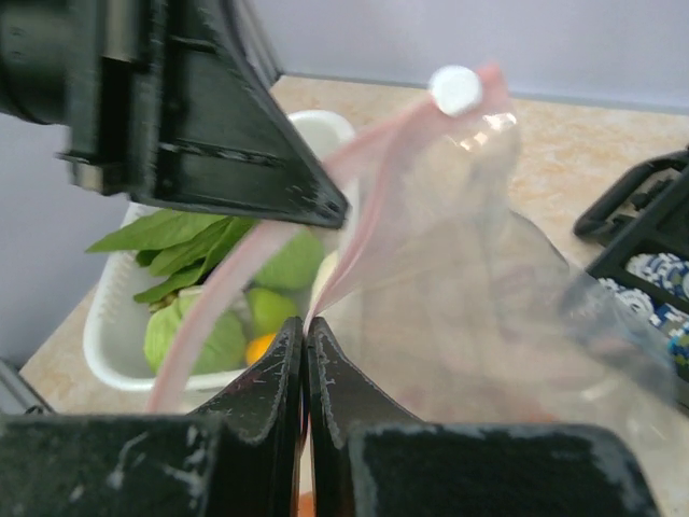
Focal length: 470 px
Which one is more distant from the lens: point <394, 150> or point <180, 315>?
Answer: point <180, 315>
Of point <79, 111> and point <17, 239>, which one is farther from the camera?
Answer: point <17, 239>
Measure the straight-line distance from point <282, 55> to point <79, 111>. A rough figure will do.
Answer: roughly 84cm
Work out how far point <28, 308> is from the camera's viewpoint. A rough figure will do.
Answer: roughly 72cm
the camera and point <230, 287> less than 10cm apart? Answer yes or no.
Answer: no
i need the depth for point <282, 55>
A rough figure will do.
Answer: roughly 92cm
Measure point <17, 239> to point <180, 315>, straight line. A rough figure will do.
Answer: roughly 41cm
